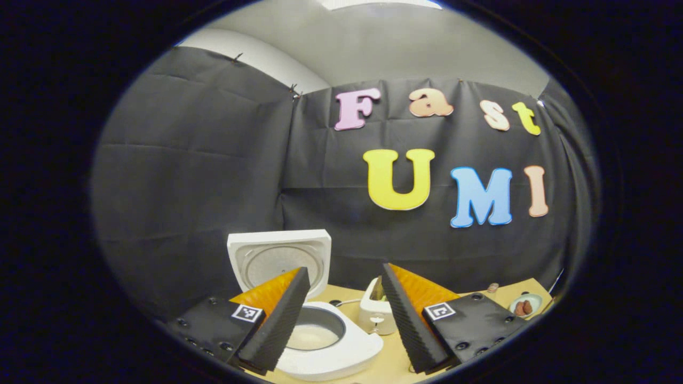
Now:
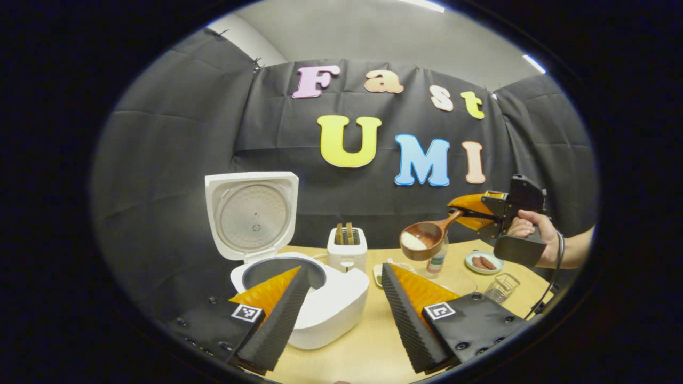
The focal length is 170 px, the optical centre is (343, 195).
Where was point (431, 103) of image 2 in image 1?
[486, 123]
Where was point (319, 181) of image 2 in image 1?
[367, 224]
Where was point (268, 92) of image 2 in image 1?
[309, 123]
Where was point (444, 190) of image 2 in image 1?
[505, 229]
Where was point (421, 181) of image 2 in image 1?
[481, 221]
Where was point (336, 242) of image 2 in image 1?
[371, 297]
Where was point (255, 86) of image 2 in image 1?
[296, 118]
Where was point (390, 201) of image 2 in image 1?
[444, 246]
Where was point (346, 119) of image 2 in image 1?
[394, 154]
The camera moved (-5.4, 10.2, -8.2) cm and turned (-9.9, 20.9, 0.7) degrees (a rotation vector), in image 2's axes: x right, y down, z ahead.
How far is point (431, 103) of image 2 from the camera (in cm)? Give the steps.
Match in image 1: (486, 123)
Lens distortion: too large to triangulate
Estimated depth ≈ 85.3 cm
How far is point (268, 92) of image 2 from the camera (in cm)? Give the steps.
Match in image 1: (309, 123)
Lens distortion: too large to triangulate
Estimated depth ≈ 83.6 cm
